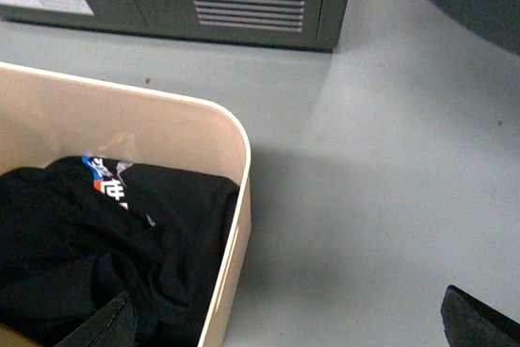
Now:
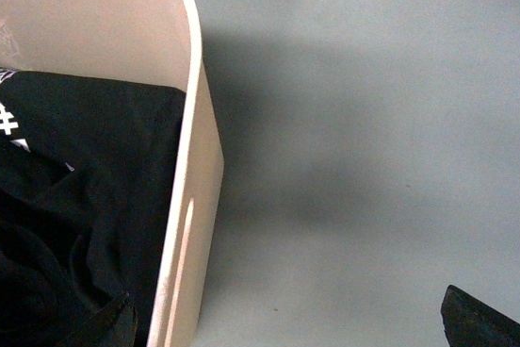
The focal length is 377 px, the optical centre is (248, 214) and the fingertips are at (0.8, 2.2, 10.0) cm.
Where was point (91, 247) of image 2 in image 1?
[163, 270]
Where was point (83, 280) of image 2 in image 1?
[157, 289]
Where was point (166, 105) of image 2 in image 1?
[220, 187]
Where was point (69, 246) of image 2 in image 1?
[148, 269]
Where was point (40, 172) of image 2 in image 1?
[135, 223]
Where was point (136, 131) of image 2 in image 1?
[201, 201]
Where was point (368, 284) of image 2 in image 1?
[349, 320]
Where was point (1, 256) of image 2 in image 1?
[111, 269]
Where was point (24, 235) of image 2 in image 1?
[124, 259]
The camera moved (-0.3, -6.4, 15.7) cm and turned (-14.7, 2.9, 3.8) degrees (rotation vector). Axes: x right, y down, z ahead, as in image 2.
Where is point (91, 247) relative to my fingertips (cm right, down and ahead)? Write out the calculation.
Same point in image 1: (163, 270)
Lens distortion: small
With the camera's turn undone = (163, 270) rotated by (14.7, -2.9, -3.8) degrees = (144, 179)
Disparity in y = 179 − 247 = -68 px
Pixels from centre = 179 − 214 = -35 px
Depth = (focal length × move down − pixels from centre × move ahead) / disparity = (377 × (-6.4) − (-35) × 15.7) / (-68) = (-2412.8 − (-549.5)) / (-68) = -1863.3 / (-68) = 27.4 cm
Right of the camera = (x − centre x) × depth / focal length = (91 − 248) × 27.4 / 377 = -11.4 cm
Down from the camera = (y − centre y) × depth / focal length = (247 − 214) × 27.4 / 377 = 2.4 cm
Offset = (right, down, depth) − fingertips = (-11.4, 2.4, 27.4) − (0.8, 2.2, 10.0) = (-12.2, 0.2, 17.4) cm
If I closed now, would that point be between the fingertips? no
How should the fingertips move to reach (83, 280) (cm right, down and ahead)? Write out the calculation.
Same point in image 1: (157, 289)
Lens distortion: small
With the camera's turn undone = (157, 289) rotated by (14.7, -2.9, -3.8) degrees = (140, 198)
Disparity in y = 198 − 280 = -82 px
Pixels from centre = 198 − 214 = -16 px
Depth = (focal length × move down − pixels from centre × move ahead) / disparity = (377 × (-6.4) − (-16) × 15.7) / (-82) = (-2412.8 − (-251.2)) / (-82) = -2161.6 / (-82) = 26.4 cm
Right of the camera = (x − centre x) × depth / focal length = (83 − 248) × 26.4 / 377 = -11.6 cm
Down from the camera = (y − centre y) × depth / focal length = (280 − 214) × 26.4 / 377 = 4.6 cm
Offset = (right, down, depth) − fingertips = (-11.6, 4.6, 26.4) − (0.8, 2.2, 10.0) = (-12.4, 2.4, 16.4) cm
If I closed now, would that point be between the fingertips? no
